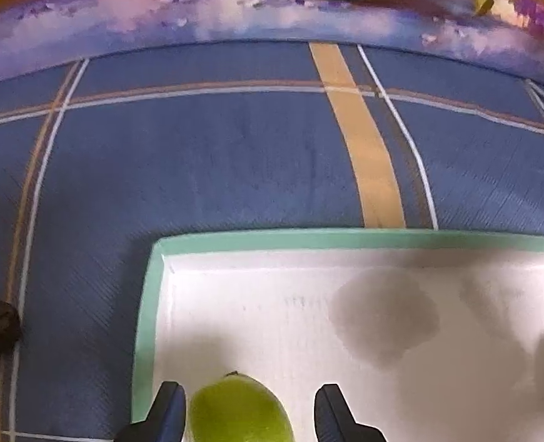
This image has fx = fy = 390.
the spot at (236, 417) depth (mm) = 121
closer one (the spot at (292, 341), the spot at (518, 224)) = spot at (292, 341)
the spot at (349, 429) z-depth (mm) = 86
